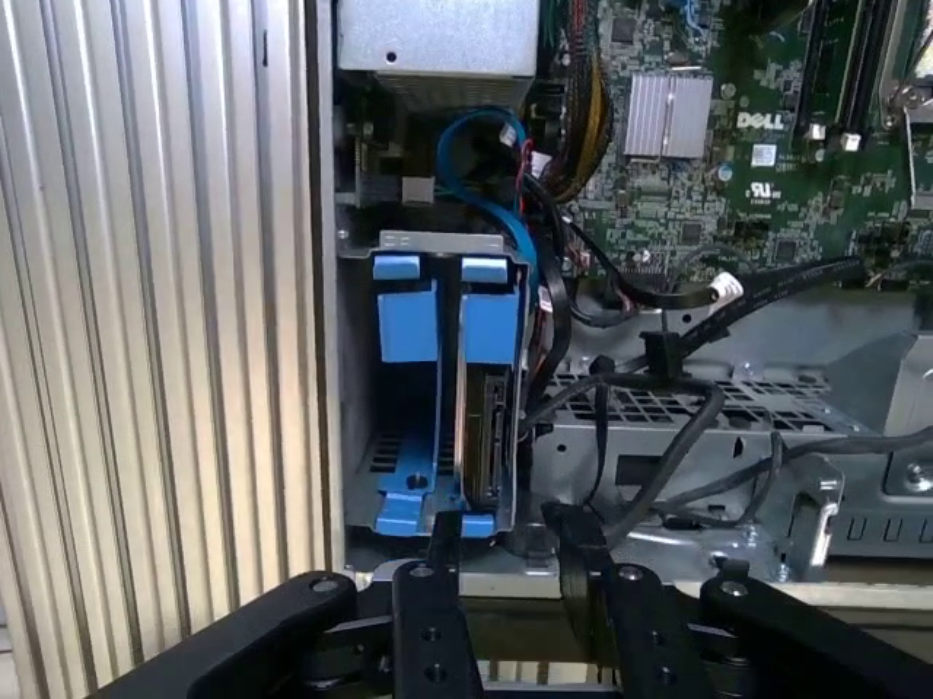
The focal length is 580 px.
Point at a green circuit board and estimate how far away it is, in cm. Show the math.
Position in the image: (785, 197)
Edges: (752, 37), (752, 258)
Size in pixels = 258 - 37 = 221 px
Actual size ≈ 12.0 cm
Depth = focal length * actual size / size in pixels = 580 * 12.0 / 221 = 31.5 cm
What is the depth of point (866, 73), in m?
0.29
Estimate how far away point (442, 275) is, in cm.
22.0
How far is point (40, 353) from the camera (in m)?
0.38
